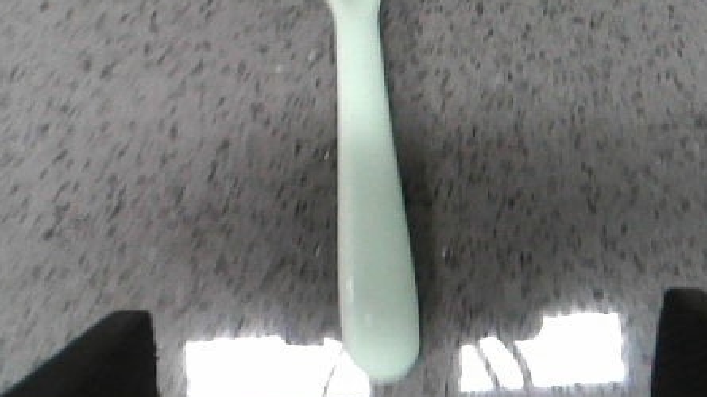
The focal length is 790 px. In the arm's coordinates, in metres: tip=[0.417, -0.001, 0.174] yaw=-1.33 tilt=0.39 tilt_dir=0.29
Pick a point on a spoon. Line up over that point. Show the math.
Spoon: pixel (364, 172)
Going straight down, the gripper lands at: (401, 264)
Error right in the picture ≈ -0.010 m
Error up in the picture ≈ 0.025 m
Picture right, in the arm's axes = (cos(yaw), sin(yaw)) = (cos(-1.33), sin(-1.33)) = (0.238, -0.971)
Picture up, in the arm's axes = (-sin(yaw), cos(yaw)) = (0.971, 0.238)
Move = error right * picture right + error up * picture up = -0.010 * (0.238, -0.971) + 0.025 * (0.971, 0.238) = (0.022, 0.016) m
Goal = tip + move = (0.417, -0.001) + (0.022, 0.016) = (0.439, 0.015) m
Distance to move = sqrt(0.022^2 + 0.016^2) = 0.027 m
Lined up to begin with (within 0.02 m)? 0.027 >= 0.02, so no
